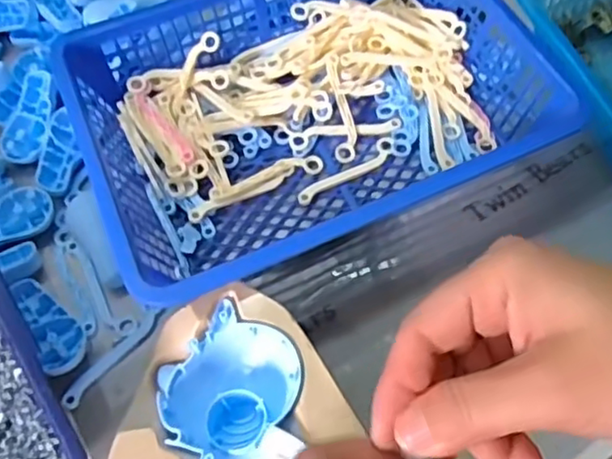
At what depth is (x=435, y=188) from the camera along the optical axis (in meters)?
0.42

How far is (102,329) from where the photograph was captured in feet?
1.29

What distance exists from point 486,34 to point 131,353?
31.7 cm

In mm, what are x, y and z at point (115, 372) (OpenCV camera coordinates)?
(-113, 85, 385)

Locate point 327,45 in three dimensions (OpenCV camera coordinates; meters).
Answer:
(0.016, -0.134, 0.461)

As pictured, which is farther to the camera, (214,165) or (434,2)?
(434,2)

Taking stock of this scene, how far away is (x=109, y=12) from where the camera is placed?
48.2 cm

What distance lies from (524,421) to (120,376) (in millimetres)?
259

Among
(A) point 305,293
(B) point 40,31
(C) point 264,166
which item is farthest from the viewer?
(B) point 40,31

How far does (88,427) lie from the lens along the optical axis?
0.37 meters

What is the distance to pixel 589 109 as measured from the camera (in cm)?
38.0

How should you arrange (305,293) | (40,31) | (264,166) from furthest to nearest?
(40,31)
(264,166)
(305,293)

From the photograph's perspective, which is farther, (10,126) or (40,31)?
(40,31)

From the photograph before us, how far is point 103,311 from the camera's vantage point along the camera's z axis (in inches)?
15.68

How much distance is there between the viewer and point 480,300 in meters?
0.22

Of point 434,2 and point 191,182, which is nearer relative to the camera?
point 191,182

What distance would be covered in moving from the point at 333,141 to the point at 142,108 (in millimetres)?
134

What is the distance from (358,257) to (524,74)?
0.546ft

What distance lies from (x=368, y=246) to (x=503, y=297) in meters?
0.20

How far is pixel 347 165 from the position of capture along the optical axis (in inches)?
17.34

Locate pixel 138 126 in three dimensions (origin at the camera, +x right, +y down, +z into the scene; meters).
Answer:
(-0.114, -0.070, 0.432)

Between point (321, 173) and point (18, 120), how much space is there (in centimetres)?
21.7

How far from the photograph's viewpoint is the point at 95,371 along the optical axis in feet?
1.25
